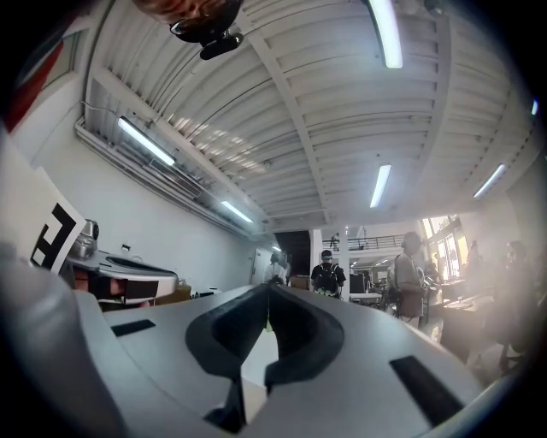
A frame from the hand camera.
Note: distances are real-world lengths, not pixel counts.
The vector from the spot at [371, 142] to the spot at [271, 177] has a length of 1.68 m.
Of the two, the spot at [271, 177] and the spot at [215, 147], the one nearest the camera is the spot at [215, 147].
The distance from the spot at [190, 245] to the spot at [215, 147] is 2.47 m.
